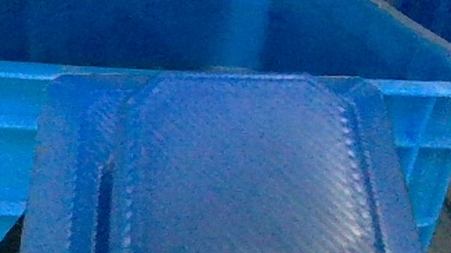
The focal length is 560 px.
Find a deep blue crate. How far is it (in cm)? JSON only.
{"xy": [116, 126], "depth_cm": 6.6}
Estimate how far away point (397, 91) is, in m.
0.24
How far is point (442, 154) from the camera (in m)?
0.26
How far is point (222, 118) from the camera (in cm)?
6.6
